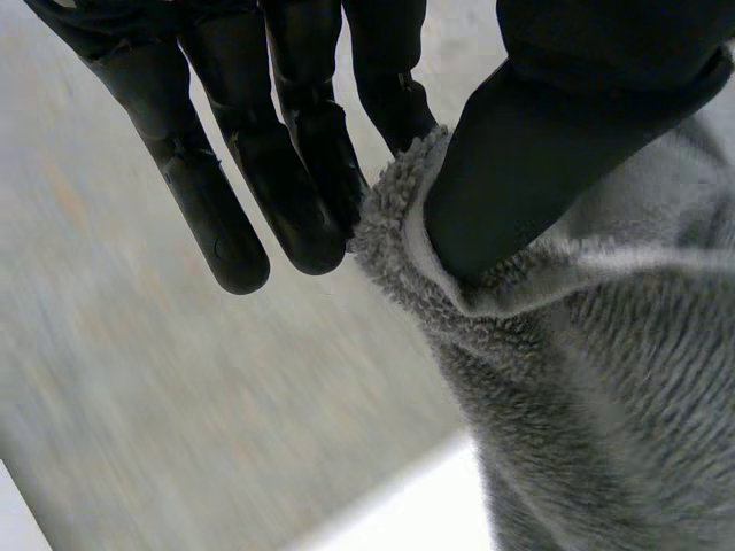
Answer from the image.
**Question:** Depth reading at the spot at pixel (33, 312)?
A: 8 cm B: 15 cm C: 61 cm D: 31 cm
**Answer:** C

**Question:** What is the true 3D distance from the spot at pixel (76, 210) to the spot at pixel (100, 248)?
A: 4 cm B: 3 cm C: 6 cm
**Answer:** C

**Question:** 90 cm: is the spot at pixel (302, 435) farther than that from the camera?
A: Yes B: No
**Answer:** B

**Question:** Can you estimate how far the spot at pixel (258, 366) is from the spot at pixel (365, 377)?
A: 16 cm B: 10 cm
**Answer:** A

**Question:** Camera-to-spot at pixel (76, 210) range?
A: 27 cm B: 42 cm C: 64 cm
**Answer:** C

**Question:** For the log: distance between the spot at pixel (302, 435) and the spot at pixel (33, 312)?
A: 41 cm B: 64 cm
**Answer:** A

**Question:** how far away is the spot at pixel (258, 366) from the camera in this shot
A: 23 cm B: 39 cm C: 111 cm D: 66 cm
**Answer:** D

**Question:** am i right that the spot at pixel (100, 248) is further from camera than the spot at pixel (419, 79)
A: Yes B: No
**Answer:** B

